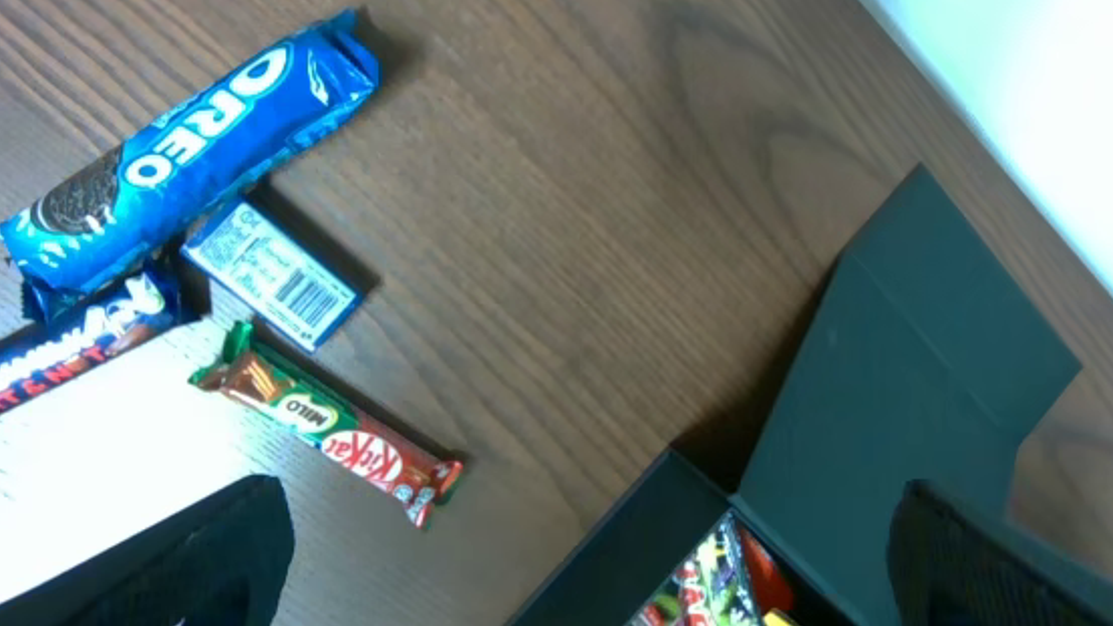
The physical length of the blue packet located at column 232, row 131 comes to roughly 17 centimetres.
